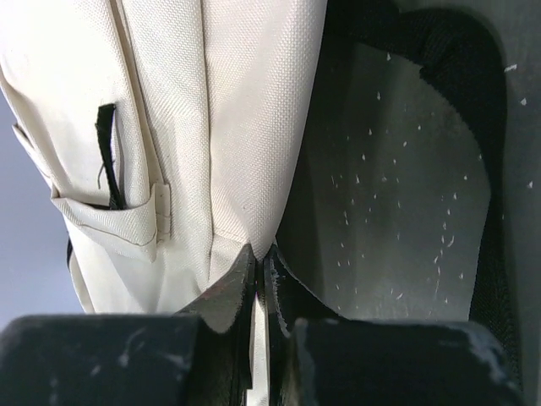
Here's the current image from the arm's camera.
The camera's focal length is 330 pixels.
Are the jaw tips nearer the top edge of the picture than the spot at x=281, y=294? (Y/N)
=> Y.
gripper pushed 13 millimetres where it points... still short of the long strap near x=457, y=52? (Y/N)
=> Y
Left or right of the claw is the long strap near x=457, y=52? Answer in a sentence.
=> To grasp the long strap near x=457, y=52, the jaws have to slide right.
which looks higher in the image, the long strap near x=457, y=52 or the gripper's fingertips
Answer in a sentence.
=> In the image, the long strap near x=457, y=52 appears higher than the gripper's fingertips.
